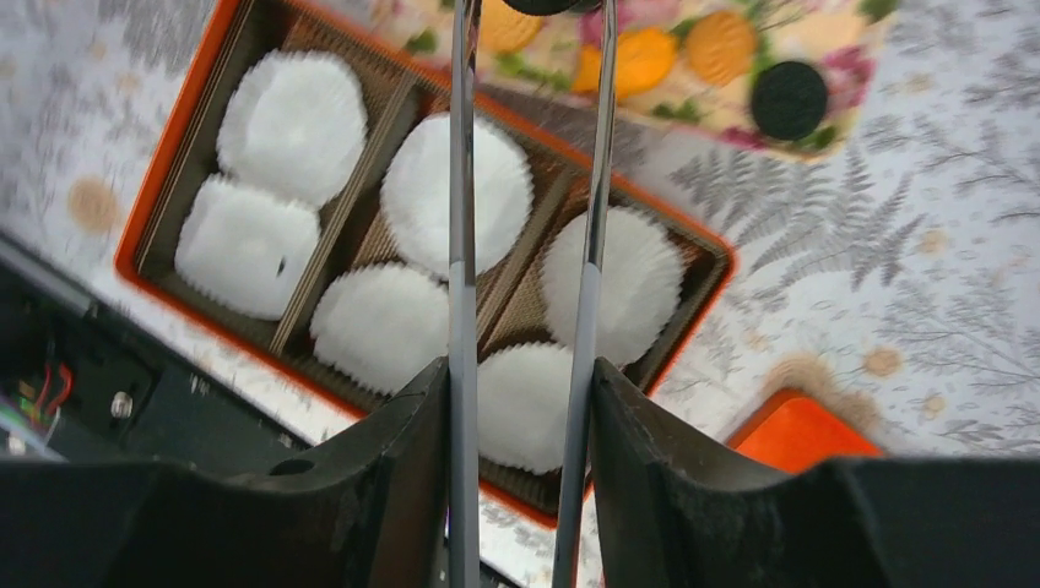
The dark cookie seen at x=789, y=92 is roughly 4.3 cm across.
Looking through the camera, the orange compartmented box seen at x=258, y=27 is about 31.3 cm away.
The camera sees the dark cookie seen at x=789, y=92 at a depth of 30.9 cm.
